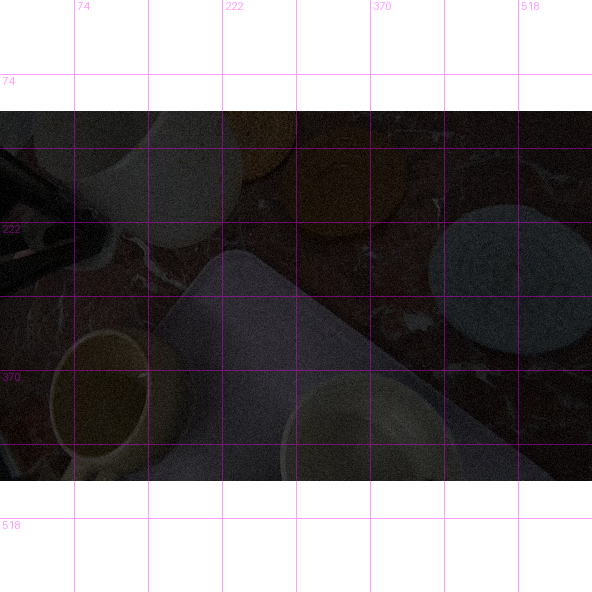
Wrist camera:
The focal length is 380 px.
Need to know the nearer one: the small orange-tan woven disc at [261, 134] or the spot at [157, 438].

It's the spot at [157, 438].

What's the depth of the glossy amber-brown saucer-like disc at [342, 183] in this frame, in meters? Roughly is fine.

I'd estimate 0.36 m.

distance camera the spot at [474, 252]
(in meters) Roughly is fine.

0.33 m, roughly.

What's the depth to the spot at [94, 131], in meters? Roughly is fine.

I'd estimate 0.21 m.

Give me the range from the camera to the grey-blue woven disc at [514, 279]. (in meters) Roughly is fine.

Around 0.32 m.

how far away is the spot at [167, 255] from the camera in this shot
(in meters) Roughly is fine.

Looks like 0.38 m.

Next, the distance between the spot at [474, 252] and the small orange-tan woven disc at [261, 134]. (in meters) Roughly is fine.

Roughly 0.23 m in a straight line.

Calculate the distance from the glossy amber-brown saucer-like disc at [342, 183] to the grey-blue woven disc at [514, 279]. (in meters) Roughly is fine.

Roughly 0.15 m in a straight line.

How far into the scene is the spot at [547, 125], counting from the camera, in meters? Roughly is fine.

The depth is 0.36 m.

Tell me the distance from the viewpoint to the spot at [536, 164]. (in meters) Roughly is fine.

Close to 0.35 m.

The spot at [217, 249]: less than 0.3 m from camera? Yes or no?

no

